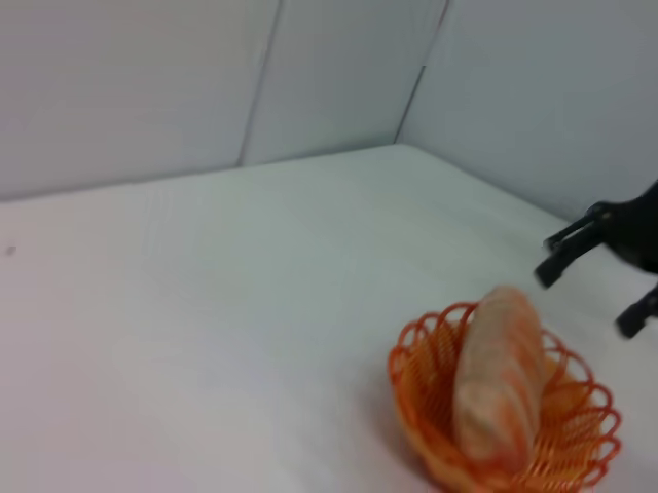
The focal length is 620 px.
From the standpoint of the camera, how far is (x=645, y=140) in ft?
2.47

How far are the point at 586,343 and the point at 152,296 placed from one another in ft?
1.17

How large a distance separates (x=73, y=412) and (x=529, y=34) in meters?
0.72

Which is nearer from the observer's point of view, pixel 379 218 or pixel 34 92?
pixel 34 92

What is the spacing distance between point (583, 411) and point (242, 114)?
0.38 m

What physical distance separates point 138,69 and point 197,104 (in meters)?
0.07

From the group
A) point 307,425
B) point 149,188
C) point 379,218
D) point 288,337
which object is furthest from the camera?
point 379,218

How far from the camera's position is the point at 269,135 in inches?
24.93

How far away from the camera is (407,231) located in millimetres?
612

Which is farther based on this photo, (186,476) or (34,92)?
(34,92)

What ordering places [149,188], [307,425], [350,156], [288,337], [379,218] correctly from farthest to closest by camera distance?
[350,156]
[379,218]
[149,188]
[288,337]
[307,425]

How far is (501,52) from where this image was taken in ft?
2.69

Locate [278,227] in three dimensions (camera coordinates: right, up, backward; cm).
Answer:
(-3.7, 1.8, -52.5)

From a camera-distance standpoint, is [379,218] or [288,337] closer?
[288,337]

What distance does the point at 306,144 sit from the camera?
0.70m

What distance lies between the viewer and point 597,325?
56.6 cm

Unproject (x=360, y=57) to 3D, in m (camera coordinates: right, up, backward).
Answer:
(0.043, 0.216, -0.706)

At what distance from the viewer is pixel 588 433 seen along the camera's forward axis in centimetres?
36.3

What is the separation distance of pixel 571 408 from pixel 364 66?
0.47 metres

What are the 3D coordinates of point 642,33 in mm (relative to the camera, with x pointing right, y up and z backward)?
(369, 250, -729)

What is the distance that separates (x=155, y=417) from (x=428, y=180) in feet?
1.84

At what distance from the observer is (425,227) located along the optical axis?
2.095 feet

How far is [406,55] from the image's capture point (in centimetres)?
80.1
